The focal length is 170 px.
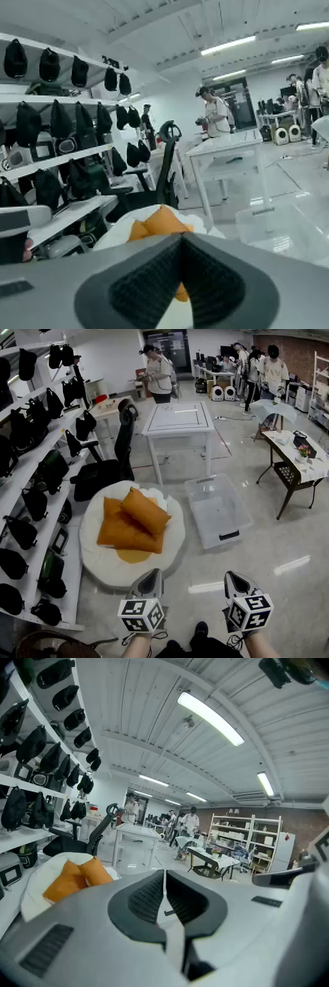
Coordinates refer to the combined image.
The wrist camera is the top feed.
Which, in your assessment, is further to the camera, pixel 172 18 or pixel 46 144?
pixel 172 18

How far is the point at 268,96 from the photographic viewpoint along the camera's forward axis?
442.5 centimetres

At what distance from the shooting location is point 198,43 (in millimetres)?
3340

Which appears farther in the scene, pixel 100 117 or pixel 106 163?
pixel 106 163

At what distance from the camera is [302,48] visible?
3550 mm

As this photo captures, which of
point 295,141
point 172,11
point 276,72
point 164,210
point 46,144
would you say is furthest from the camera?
point 276,72

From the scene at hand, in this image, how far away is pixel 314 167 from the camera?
74.60 inches

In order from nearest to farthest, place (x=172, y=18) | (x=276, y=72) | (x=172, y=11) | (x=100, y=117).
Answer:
1. (x=100, y=117)
2. (x=172, y=11)
3. (x=172, y=18)
4. (x=276, y=72)

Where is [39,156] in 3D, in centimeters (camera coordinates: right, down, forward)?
(-93.7, -4.4, 114.5)

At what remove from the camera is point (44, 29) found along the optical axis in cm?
157.2

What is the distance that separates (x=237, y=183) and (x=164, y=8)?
2881mm

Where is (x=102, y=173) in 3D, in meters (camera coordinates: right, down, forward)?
(-0.565, 0.086, 1.531)

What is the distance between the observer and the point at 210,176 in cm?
133.6

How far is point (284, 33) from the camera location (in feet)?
9.066

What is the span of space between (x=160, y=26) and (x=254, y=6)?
179.0 cm

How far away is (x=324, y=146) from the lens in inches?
95.57

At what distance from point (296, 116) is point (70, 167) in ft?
16.152

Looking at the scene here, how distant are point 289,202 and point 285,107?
412.1cm

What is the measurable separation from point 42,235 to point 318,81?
10.943 ft

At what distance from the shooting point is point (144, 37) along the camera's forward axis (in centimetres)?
278.3

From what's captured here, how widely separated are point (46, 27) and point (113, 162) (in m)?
2.021

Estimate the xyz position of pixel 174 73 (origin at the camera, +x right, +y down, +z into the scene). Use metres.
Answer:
(0.260, -2.704, 4.625)

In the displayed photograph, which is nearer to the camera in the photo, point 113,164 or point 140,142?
point 113,164
